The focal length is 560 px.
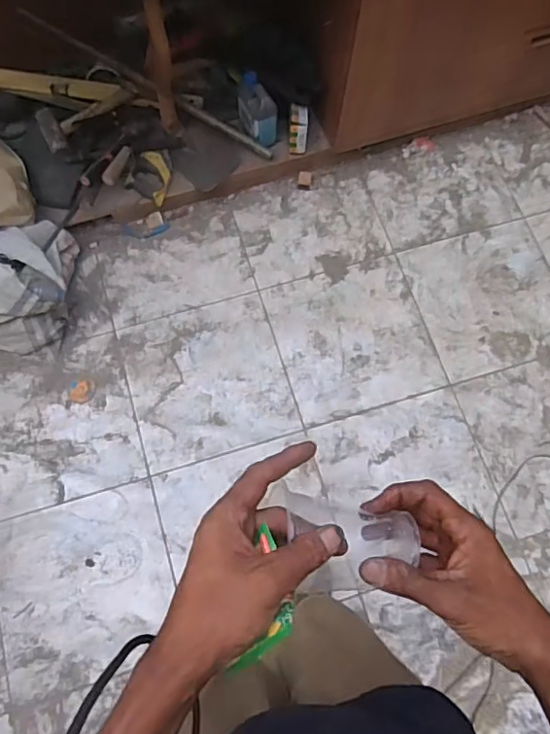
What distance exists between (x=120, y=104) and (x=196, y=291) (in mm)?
545

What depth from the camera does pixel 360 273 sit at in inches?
60.54

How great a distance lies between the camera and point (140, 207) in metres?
1.518

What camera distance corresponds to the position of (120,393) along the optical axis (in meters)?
1.406

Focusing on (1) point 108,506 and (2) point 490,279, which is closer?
(1) point 108,506

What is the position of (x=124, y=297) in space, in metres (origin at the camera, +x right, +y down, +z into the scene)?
(-0.404, -0.186, 1.490)

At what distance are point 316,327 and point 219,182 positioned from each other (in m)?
0.495

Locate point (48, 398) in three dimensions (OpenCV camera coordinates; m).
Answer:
(-0.573, 0.078, 1.399)

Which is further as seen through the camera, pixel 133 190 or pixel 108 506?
pixel 133 190

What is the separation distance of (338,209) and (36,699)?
140.9 cm

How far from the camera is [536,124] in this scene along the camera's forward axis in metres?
1.722

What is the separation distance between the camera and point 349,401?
56.28 inches

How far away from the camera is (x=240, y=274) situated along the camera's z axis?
153.6 centimetres

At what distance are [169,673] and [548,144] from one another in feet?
6.064

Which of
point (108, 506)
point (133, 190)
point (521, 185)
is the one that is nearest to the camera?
point (108, 506)

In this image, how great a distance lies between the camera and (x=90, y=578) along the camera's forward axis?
1.275 meters

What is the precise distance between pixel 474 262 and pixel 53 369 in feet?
3.794

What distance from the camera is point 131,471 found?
1.359 metres

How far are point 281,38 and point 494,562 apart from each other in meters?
1.416

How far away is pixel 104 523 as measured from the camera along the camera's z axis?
1317mm

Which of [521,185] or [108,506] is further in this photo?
[521,185]

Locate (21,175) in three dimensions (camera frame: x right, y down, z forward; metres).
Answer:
(-0.657, -0.497, 1.425)

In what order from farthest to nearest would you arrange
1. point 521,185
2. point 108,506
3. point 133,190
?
1. point 521,185
2. point 133,190
3. point 108,506
